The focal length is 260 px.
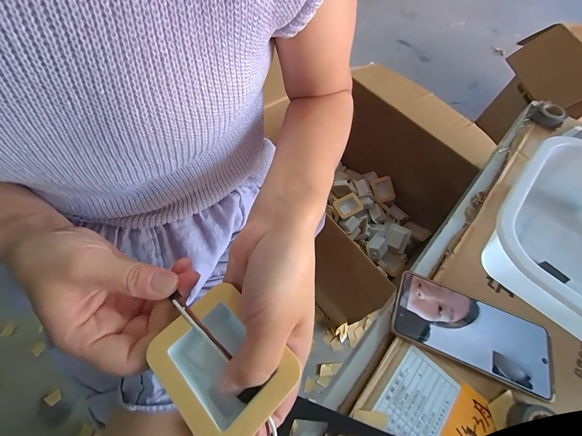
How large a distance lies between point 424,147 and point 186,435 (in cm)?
76.2

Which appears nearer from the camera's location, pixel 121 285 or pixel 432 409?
pixel 121 285

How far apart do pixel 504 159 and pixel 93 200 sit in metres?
0.581

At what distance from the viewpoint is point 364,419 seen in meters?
0.244

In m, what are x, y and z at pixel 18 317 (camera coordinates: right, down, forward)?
(-0.827, 0.303, 0.787)

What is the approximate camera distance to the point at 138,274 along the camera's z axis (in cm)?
17.4

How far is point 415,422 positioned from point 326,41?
361mm

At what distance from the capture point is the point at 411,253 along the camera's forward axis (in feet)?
2.717

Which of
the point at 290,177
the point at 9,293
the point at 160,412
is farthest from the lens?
the point at 9,293

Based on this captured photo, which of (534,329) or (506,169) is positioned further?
(506,169)

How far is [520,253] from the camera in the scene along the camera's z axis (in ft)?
0.841

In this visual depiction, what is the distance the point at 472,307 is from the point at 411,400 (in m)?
0.126

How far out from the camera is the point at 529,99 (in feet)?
3.571

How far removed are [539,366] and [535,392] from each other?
0.087 feet

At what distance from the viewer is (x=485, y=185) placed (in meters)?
0.412

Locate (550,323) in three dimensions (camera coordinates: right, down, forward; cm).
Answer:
(30.1, 12.2, 30.0)

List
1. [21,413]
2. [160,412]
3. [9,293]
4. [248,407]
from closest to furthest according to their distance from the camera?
[248,407], [160,412], [21,413], [9,293]

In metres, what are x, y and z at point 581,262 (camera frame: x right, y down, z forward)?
(0.412, 0.063, 0.367)

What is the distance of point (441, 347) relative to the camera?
27.4cm

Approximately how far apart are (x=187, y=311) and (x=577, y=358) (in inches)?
16.43

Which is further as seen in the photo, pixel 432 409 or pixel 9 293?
pixel 9 293

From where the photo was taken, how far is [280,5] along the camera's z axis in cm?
15.6

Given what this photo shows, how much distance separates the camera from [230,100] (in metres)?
0.227
